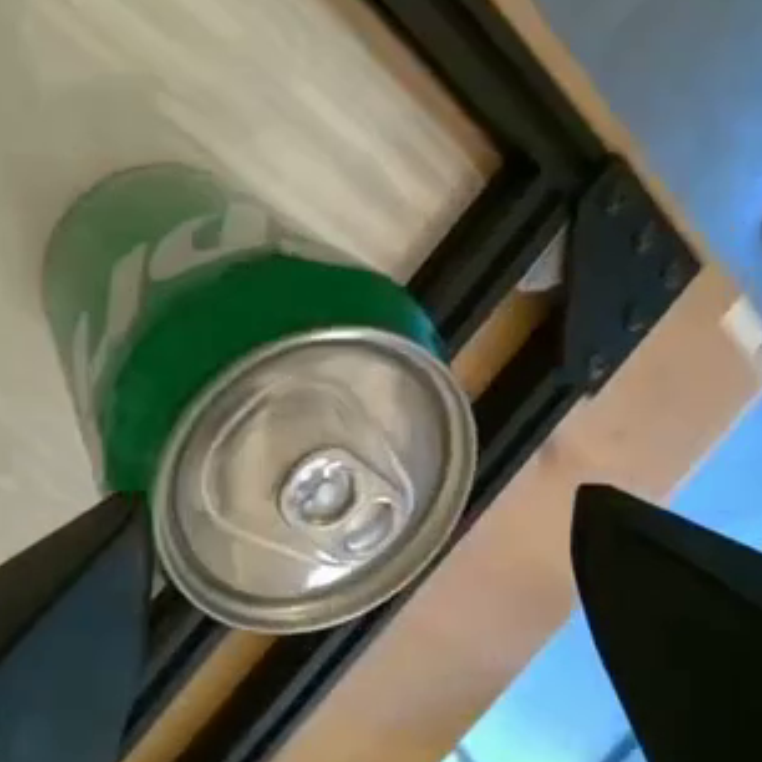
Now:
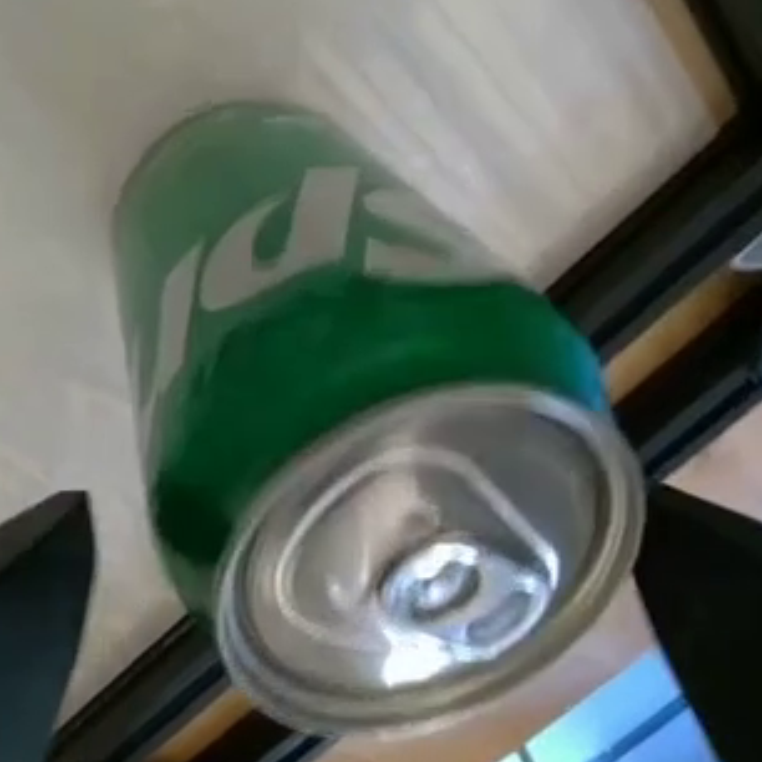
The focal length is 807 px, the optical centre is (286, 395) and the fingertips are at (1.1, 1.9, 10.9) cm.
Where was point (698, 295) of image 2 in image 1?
[501, 314]
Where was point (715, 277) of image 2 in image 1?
[510, 299]
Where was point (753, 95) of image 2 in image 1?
[506, 148]
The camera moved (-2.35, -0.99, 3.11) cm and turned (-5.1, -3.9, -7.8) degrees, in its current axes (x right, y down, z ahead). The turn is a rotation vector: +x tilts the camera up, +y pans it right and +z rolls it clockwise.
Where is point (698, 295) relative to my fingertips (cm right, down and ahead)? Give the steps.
In image 1: (501, 314)
Lens distortion: small
Corrected for the turn = (501, 314) rotated by (5.1, 3.9, 7.8) degrees = (578, 273)
Parallax in x = 578 - 698 = -120 px
Pixels from centre = 578 - 286 = 292 px
Depth = (focal length · move right - pixels from centre · move ahead) / parallax = (807 · (-2.35) - 292 · 3.11) / (-120) = (-1896.45 - 908.12) / (-120) = -2804.57 / (-120) = 23.4 cm
Right of the camera = (x - centre x) · depth / focal length = (698 - 286) · 23.4 / 807 = 11.9 cm
Down from the camera = (y - centre y) · depth / focal length = (295 - 395) · 23.4 / 807 = -2.9 cm
Offset = (right, down, depth) - fingertips = (11.9, -2.9, 23.4) - (1.1, 1.9, 10.9) = (10.8, -4.8, 12.5) cm
Between the fingers? no
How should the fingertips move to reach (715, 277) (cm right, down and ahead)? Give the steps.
In image 1: (510, 299)
Lens distortion: small
Corrected for the turn = (510, 299) rotated by (5.1, 3.9, 7.8) degrees = (590, 259)
Parallax in x = 590 - 715 = -125 px
Pixels from centre = 590 - 286 = 304 px
Depth = (focal length · move right - pixels from centre · move ahead) / parallax = (807 · (-2.35) - 304 · 3.11) / (-125) = (-1896.45 - 945.44) / (-125) = -2841.89 / (-125) = 22.7 cm
Right of the camera = (x - centre x) · depth / focal length = (715 - 286) · 22.7 / 807 = 12.1 cm
Down from the camera = (y - centre y) · depth / focal length = (277 - 395) · 22.7 / 807 = -3.3 cm
Offset = (right, down, depth) - fingertips = (12.1, -3.3, 22.7) - (1.1, 1.9, 10.9) = (11.0, -5.2, 11.8) cm
Between the fingers? no
